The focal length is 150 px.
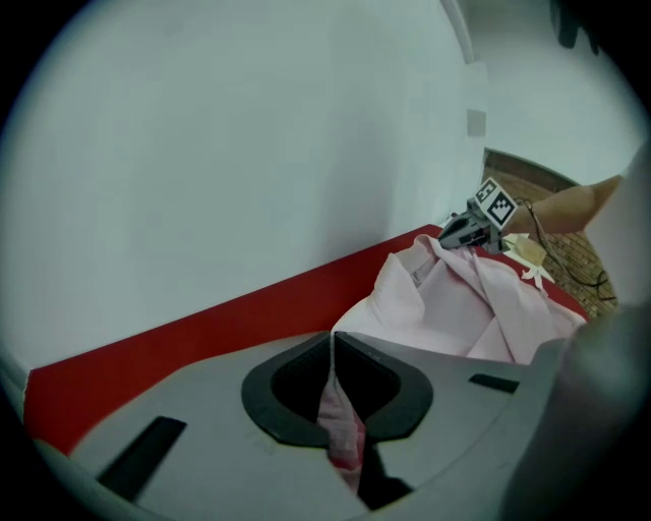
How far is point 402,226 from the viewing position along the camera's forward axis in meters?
0.432

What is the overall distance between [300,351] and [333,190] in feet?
0.673

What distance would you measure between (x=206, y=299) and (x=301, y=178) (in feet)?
0.604

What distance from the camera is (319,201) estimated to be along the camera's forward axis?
0.682ft

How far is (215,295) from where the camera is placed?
155 mm

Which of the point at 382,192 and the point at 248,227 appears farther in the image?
the point at 382,192

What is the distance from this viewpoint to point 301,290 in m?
0.203

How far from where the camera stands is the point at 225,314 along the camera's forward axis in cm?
15.0

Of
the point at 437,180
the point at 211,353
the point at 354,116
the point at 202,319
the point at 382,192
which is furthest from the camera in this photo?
the point at 437,180

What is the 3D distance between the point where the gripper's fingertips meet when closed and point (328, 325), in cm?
5.4

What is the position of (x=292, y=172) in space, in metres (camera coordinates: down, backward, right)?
(-0.099, -0.163, -0.042)

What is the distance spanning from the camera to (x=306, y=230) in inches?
8.35

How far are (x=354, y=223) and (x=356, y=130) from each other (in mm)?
155

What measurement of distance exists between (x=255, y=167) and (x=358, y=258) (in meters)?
0.226

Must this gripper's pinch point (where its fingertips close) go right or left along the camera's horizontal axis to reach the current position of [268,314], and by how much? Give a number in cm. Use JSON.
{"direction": "left", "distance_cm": 7.6}

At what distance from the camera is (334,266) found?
10.30 inches

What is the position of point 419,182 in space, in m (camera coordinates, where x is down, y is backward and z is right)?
(-0.234, -0.412, 0.284)

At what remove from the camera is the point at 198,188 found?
0.352 ft

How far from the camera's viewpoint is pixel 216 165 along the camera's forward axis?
109 mm

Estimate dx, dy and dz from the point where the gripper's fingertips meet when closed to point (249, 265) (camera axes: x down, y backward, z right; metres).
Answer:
(-0.044, -0.063, -0.103)

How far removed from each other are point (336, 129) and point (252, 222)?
0.164 m

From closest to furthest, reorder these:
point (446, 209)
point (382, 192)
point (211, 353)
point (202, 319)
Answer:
1. point (211, 353)
2. point (202, 319)
3. point (382, 192)
4. point (446, 209)

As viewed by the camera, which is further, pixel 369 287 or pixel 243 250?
pixel 369 287

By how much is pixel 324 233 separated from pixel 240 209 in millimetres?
129

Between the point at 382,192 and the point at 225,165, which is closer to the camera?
the point at 225,165

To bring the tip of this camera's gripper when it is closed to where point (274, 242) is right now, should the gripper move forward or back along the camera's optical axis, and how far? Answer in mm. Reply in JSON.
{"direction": "forward", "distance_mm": 75}

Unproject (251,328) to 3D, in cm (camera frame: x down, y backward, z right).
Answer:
(7.4, -14.3, -8.0)
